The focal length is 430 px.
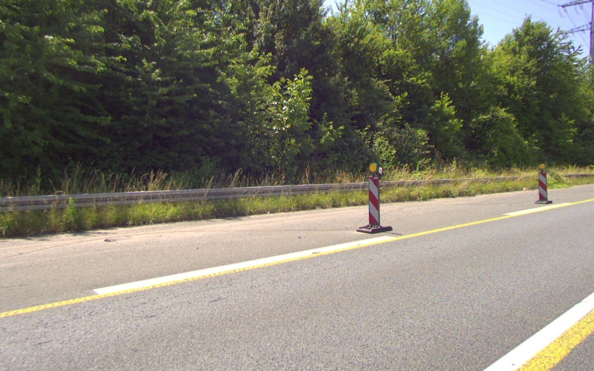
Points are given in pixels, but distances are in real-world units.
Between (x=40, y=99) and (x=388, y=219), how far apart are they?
416 inches

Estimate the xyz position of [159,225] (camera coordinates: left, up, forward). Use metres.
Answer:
(3.35, -0.93, 10.46)

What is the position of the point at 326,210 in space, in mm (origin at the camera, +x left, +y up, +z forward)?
(-906, -755, 13748)

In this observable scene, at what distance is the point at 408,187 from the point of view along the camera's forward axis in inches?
703

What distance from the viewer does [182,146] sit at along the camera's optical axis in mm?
16815

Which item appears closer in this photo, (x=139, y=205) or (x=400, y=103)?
(x=139, y=205)

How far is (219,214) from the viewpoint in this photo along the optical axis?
12.2m

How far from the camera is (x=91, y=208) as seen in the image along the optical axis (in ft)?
33.0

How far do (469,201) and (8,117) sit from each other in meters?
16.0

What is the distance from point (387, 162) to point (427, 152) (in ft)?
27.9

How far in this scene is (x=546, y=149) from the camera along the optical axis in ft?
139

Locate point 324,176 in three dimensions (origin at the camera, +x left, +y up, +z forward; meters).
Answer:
(-1.18, 0.39, 18.90)

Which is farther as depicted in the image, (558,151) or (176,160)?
(558,151)

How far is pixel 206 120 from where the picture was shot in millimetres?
15615

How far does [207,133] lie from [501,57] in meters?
29.1

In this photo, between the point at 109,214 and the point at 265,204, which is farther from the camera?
the point at 265,204

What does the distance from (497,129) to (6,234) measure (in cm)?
2982

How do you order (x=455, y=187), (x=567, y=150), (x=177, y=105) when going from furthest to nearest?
(x=567, y=150) → (x=455, y=187) → (x=177, y=105)

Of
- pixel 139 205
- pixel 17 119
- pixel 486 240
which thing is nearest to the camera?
pixel 486 240

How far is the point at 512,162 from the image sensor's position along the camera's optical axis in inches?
1254

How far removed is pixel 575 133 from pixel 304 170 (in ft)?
118

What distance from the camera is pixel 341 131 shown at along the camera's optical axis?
18366mm

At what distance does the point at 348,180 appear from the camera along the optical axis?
16.3m
